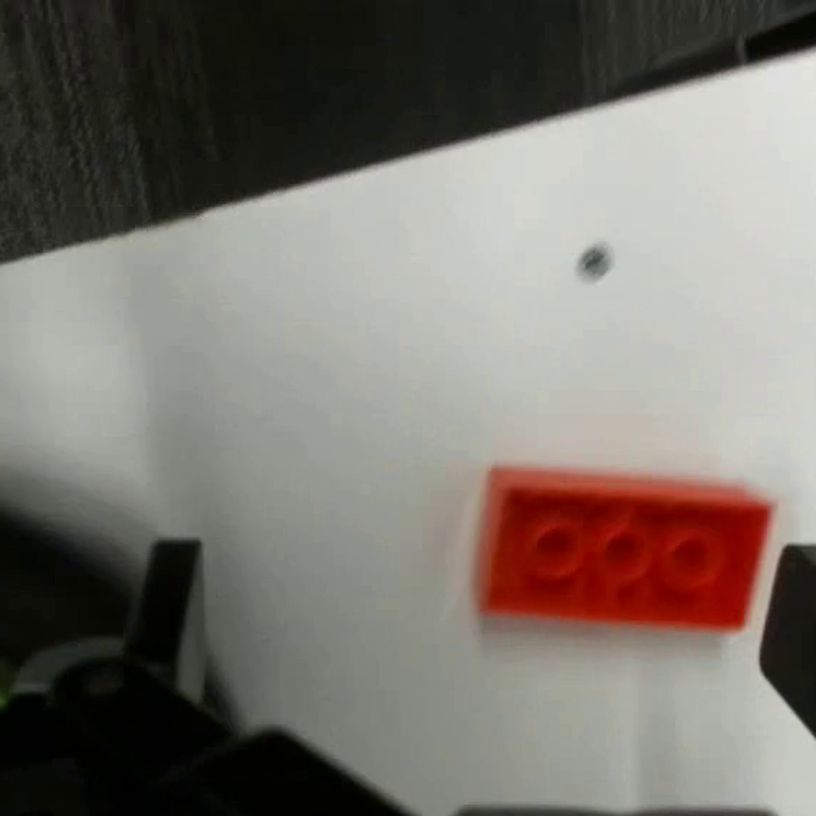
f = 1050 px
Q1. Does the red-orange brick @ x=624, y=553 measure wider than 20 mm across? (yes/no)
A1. Yes.

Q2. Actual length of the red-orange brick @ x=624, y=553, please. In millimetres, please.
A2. 68

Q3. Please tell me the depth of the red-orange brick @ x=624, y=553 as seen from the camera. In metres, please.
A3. 0.259

